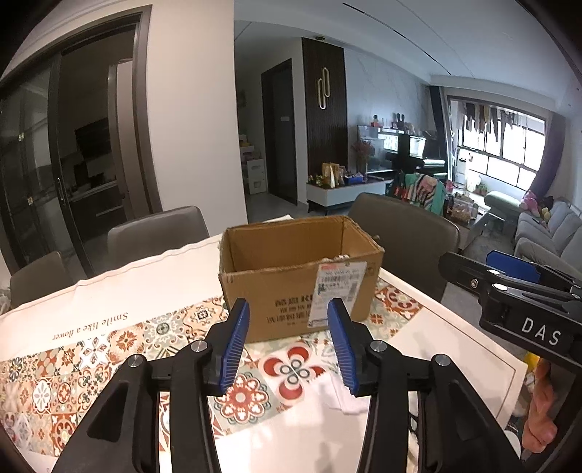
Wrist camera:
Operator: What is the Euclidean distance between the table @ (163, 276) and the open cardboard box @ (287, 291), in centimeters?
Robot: 40 cm
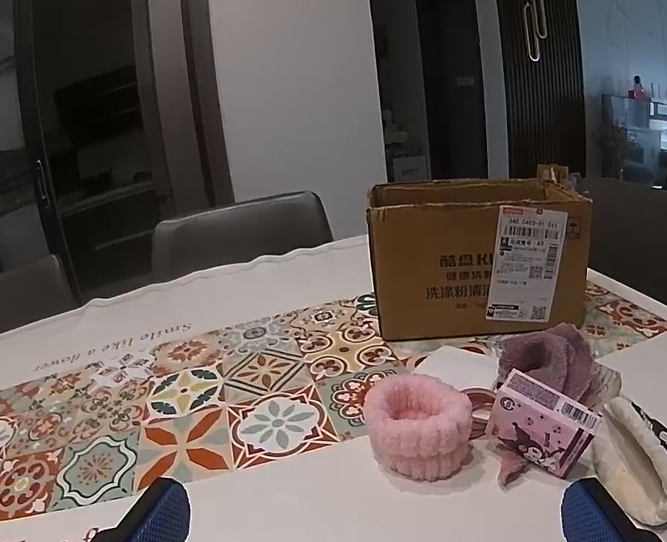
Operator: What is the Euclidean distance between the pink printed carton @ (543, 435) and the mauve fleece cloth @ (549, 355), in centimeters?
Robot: 9 cm
